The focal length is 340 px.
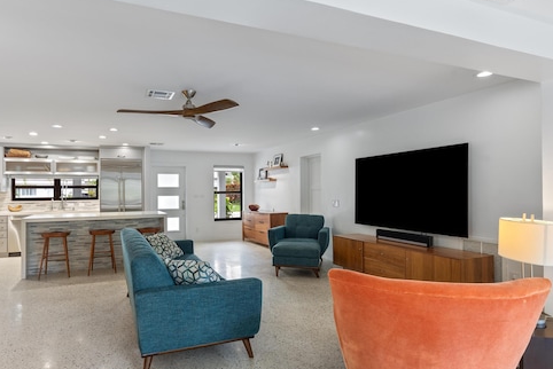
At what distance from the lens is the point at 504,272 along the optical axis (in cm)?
356

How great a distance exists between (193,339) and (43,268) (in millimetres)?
4051

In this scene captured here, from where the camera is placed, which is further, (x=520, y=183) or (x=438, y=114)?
(x=438, y=114)

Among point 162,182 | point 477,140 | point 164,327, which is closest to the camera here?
point 164,327

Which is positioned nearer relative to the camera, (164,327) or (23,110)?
(164,327)

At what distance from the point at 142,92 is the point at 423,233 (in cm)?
375

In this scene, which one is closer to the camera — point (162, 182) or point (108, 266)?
point (108, 266)

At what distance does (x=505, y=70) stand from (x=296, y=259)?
3.49 metres

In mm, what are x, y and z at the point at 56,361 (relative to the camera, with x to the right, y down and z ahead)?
(-1688, 1361, 2422)

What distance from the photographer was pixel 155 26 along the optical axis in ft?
7.11

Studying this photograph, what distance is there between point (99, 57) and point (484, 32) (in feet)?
8.66

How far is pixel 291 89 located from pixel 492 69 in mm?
1784

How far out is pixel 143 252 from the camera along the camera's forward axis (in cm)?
249

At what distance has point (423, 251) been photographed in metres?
4.05

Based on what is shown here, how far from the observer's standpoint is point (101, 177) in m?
7.43

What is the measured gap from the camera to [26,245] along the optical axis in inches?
190

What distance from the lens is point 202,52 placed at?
260cm

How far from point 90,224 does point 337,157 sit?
4366mm

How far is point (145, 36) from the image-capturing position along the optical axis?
229cm

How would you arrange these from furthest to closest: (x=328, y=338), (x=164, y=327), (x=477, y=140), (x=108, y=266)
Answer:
1. (x=108, y=266)
2. (x=477, y=140)
3. (x=328, y=338)
4. (x=164, y=327)

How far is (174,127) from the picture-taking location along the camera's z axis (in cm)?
549

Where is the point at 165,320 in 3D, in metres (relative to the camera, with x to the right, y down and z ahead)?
(-0.77, 0.94, 2.27)

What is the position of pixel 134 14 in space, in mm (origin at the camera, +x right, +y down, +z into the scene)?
(-861, -1028, 1995)
